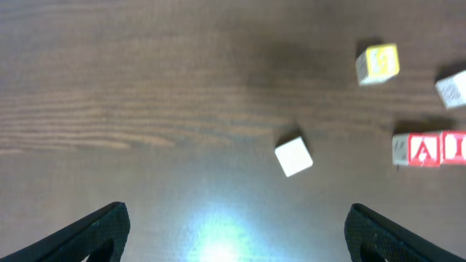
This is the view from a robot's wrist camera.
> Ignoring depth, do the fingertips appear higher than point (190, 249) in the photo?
Yes.
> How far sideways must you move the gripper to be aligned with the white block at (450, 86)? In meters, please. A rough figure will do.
0.22 meters to the right to line up with the white block at (450, 86).
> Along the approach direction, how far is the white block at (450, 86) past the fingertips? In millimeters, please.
About 166 millimeters.
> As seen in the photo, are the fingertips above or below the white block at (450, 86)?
In the photo, the fingertips are below the white block at (450, 86).
